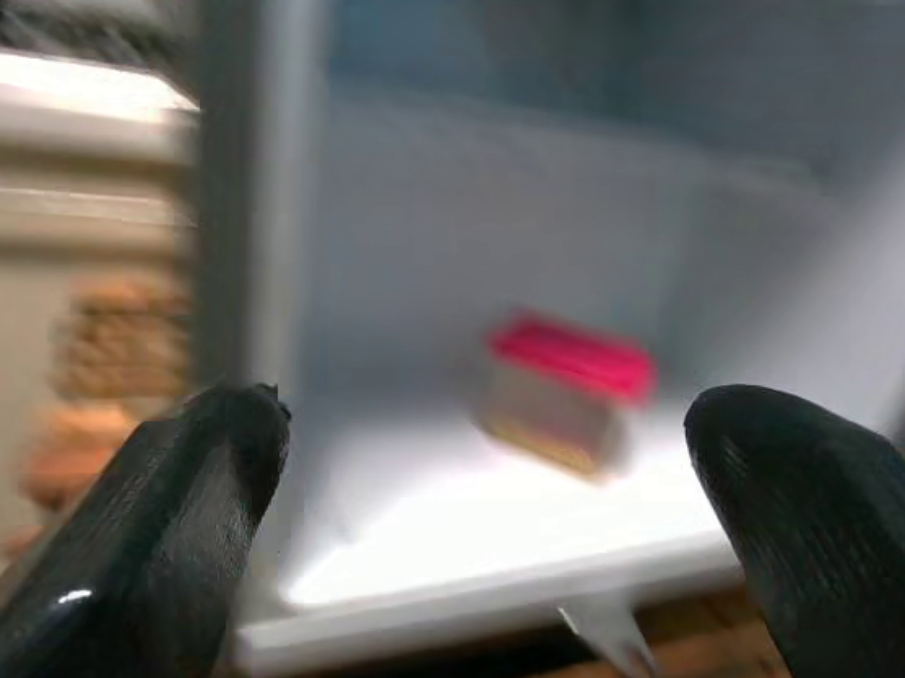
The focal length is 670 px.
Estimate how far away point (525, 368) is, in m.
0.38
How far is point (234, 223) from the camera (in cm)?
19.3
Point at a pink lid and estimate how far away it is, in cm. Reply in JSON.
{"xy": [593, 363], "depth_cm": 38.6}
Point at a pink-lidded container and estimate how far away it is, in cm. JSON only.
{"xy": [569, 384], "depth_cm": 37.3}
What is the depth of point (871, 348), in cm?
38.2
